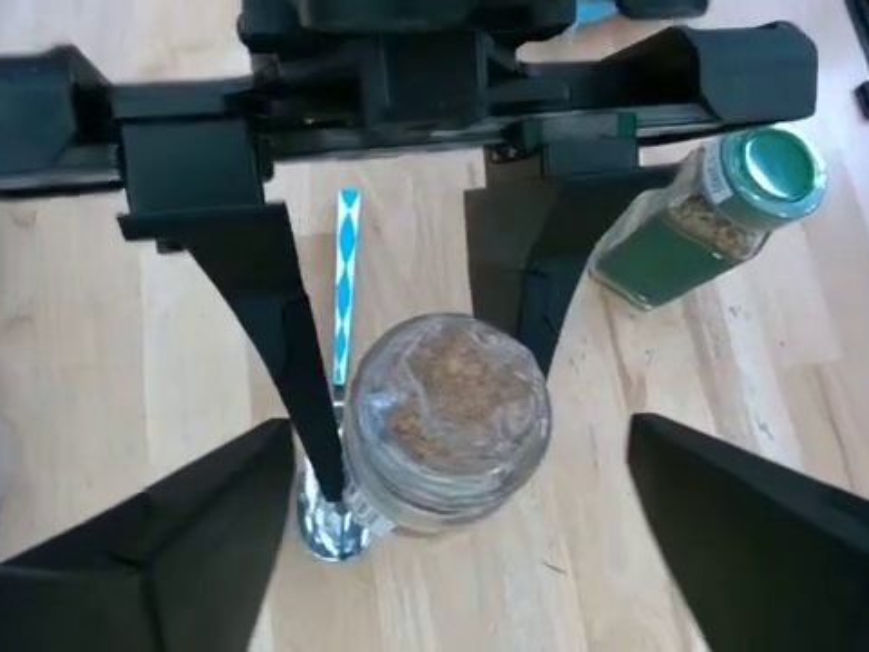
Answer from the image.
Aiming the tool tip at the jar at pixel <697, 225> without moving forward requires 112mm to the right and 14mm up.
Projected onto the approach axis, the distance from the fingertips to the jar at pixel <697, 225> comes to 147mm.
